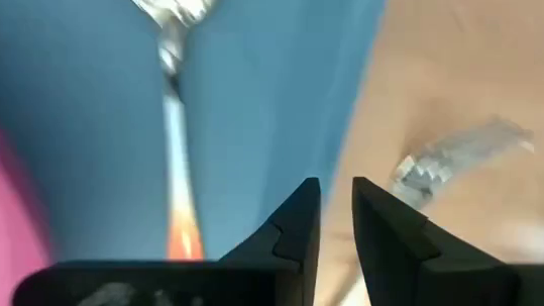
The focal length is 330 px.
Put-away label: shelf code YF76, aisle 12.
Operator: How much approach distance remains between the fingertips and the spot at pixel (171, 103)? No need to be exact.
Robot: About 2 cm
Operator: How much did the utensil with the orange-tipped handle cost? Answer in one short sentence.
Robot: The photo can't show what it cost.
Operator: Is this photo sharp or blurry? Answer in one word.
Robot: Blurry
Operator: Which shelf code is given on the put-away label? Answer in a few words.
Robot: Shelf code YF76
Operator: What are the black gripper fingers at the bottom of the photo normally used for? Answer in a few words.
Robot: Grasping and holding objects
